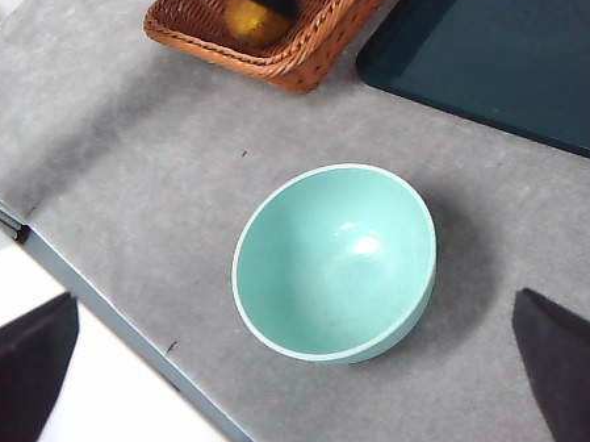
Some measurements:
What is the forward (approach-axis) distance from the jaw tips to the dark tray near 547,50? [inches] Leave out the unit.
12.3

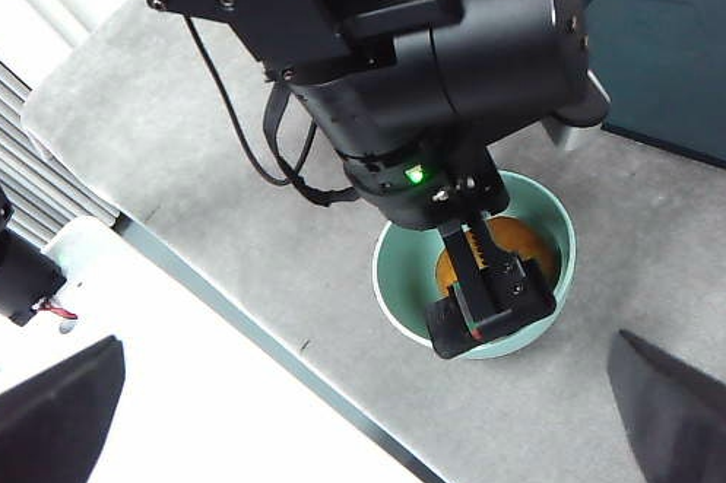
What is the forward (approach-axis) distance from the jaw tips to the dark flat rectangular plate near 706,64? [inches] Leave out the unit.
13.9

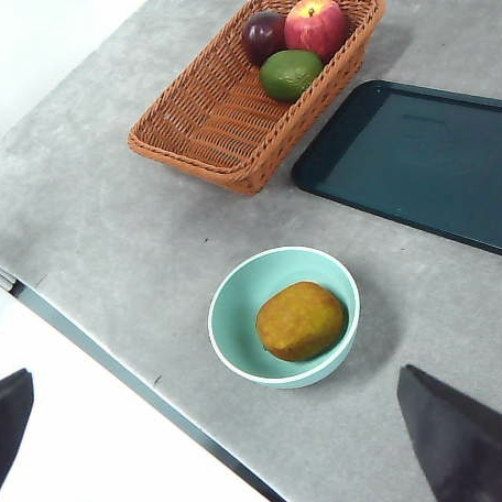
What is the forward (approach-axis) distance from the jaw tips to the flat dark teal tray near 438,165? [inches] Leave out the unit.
14.4

